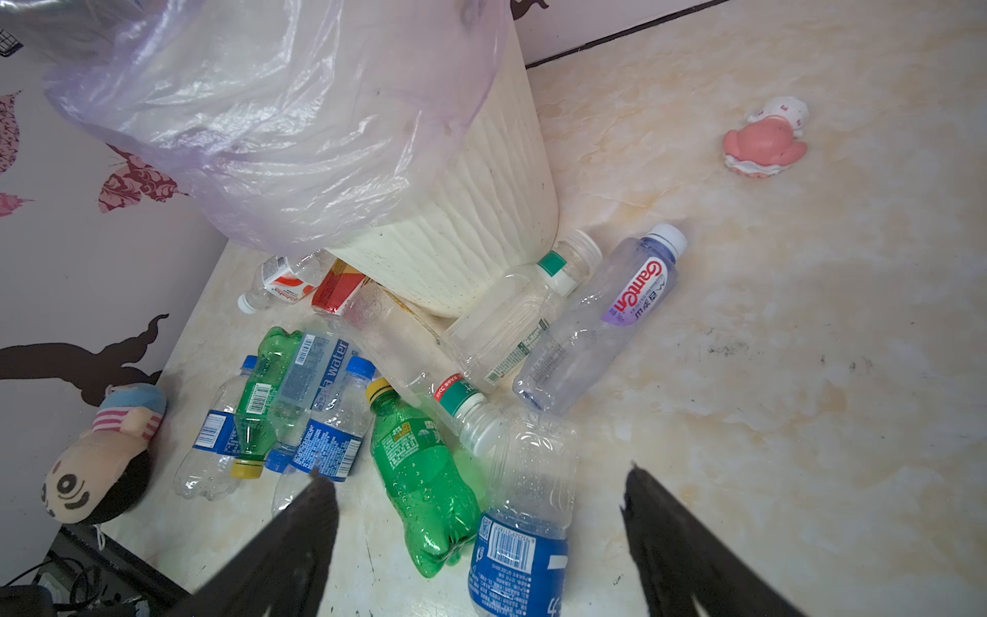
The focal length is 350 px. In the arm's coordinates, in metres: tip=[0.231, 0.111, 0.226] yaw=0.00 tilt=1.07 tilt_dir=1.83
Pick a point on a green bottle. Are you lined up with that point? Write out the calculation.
Green bottle: at (433, 500)
Going straight down, the gripper lands at: (604, 513)
Error right in the image ≈ -0.122 m
Error up in the image ≈ 0.007 m
Image right, in the arm's axes = (cos(yaw), sin(yaw)) = (cos(0.00), sin(0.00)) = (1.000, 0.000)
Image up, in the arm's axes = (-sin(yaw), cos(yaw)) = (0.000, 1.000)
Move = error right × image right + error up × image up = -0.122 × (1.000, 0.000) + 0.007 × (0.000, 1.000) = (-0.122, 0.007) m
Goal = tip + move = (0.231, 0.111) + (-0.122, 0.007) = (0.109, 0.118) m
Length of the move = √((-0.122)² + 0.007²) = 0.122 m
Lined up (within 0.02 m)? 0.122 ≥ 0.02, so no
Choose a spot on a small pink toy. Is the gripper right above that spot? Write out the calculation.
Small pink toy: at (762, 148)
Going straight down, the gripper lands at: (604, 513)
Error right in the image ≈ 0.181 m
Error up in the image ≈ 0.253 m
Image right, in the arm's axes = (cos(yaw), sin(yaw)) = (cos(0.00), sin(0.00)) = (1.000, 0.000)
Image up, in the arm's axes = (-sin(yaw), cos(yaw)) = (0.000, 1.000)
Move = error right × image right + error up × image up = 0.181 × (1.000, 0.000) + 0.253 × (0.000, 1.000) = (0.181, 0.253) m
Goal = tip + move = (0.231, 0.111) + (0.181, 0.253) = (0.412, 0.364) m
Length of the move = √(0.181² + 0.253²) = 0.311 m
Lined up (within 0.02 m)? 0.311 ≥ 0.02, so no
